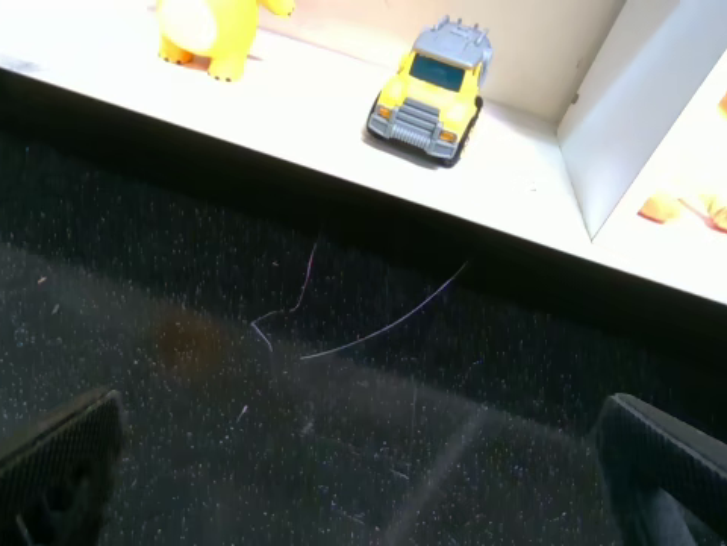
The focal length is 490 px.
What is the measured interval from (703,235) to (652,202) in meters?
0.040

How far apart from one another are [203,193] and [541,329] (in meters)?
0.281

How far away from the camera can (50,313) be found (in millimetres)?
262

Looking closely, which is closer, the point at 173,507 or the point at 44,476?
the point at 44,476

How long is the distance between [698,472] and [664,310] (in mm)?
410

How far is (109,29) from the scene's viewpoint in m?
0.359

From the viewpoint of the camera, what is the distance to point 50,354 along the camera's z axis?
0.799 ft

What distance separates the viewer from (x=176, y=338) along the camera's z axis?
0.273 metres

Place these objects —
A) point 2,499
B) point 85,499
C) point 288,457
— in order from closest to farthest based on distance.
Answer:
point 2,499
point 85,499
point 288,457

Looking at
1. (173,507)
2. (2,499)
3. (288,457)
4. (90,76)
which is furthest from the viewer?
(90,76)

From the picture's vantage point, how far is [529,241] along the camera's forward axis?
1.001 ft

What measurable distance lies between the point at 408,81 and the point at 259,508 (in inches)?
10.19

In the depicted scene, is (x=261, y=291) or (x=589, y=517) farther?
(x=261, y=291)

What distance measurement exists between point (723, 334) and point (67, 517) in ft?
1.608

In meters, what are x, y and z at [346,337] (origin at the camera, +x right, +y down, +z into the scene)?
(-0.012, 0.041, 0.311)

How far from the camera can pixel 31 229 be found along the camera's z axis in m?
0.307

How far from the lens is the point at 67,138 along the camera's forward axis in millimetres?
399

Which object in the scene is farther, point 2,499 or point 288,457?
point 288,457

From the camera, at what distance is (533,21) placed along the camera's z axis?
0.410m

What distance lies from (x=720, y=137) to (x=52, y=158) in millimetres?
512

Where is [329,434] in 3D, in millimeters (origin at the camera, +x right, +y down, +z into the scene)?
(-18, 84, 255)

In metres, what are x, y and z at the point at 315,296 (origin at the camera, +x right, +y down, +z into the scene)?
(-0.033, 0.016, 0.332)

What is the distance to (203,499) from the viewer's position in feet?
0.695
